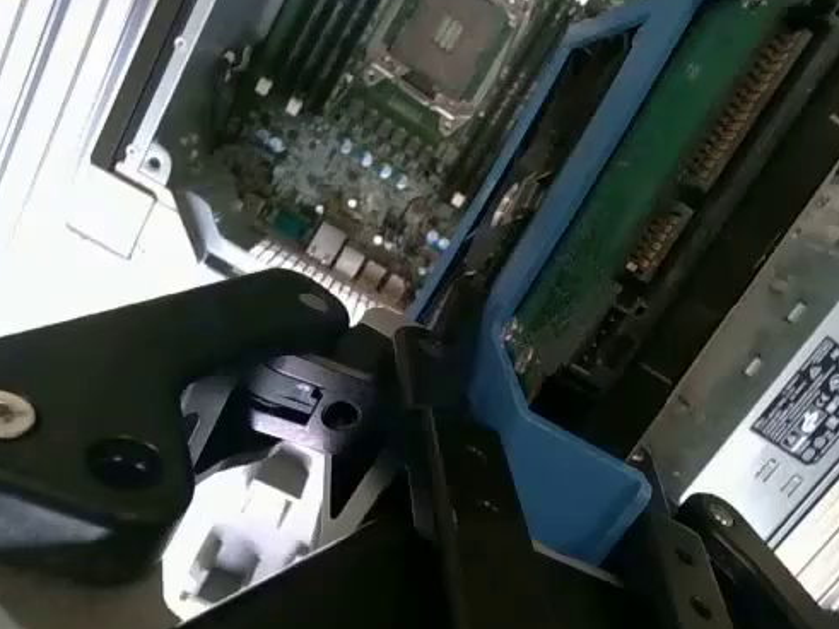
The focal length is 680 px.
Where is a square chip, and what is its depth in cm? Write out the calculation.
Location: (450, 35)
Edges: (409, 13), (489, 61)
Span in the image = √((489 - 409)² + (61 - 13)²) = 93 px
True span ≈ 5.6 cm
Depth = focal length × true span / span in the image = 680 × 5.6 / 93 = 40.9 cm
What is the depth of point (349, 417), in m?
0.11
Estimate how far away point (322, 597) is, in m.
0.07
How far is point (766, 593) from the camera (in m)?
0.11
